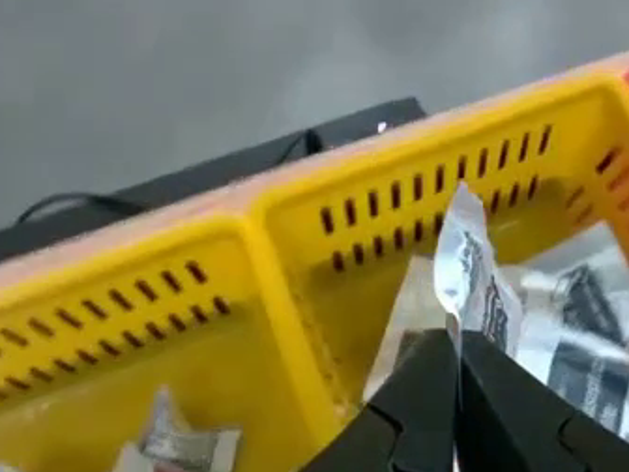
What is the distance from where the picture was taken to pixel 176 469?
177 mm

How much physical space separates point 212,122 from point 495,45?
605 mm

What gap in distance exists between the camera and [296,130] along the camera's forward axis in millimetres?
1226

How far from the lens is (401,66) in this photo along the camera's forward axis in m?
1.26

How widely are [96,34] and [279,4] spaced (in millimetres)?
385

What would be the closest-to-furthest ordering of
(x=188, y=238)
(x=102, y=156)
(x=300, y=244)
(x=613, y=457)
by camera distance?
(x=613, y=457) → (x=188, y=238) → (x=300, y=244) → (x=102, y=156)

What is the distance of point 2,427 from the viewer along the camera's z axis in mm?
193

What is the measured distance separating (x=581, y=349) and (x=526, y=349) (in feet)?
0.05

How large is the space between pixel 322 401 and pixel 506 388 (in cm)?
6.7

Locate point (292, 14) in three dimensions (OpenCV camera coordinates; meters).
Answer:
(-0.041, -0.470, 1.328)

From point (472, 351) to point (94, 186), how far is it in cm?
121.3

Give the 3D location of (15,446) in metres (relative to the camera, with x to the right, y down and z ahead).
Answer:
(-0.088, 0.063, 0.191)

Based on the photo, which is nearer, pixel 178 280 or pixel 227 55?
pixel 178 280

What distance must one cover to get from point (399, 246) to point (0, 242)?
0.55 meters

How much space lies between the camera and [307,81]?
1.26m

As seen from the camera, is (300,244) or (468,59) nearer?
(300,244)

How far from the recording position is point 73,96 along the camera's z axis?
1298 millimetres

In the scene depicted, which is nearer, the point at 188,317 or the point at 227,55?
the point at 188,317

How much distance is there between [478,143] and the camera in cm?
16.7

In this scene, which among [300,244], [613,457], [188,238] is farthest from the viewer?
[300,244]

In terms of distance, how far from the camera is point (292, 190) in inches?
6.33

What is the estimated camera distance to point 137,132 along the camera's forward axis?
49.40 inches

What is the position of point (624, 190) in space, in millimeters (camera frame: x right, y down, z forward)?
(90, -13, 166)
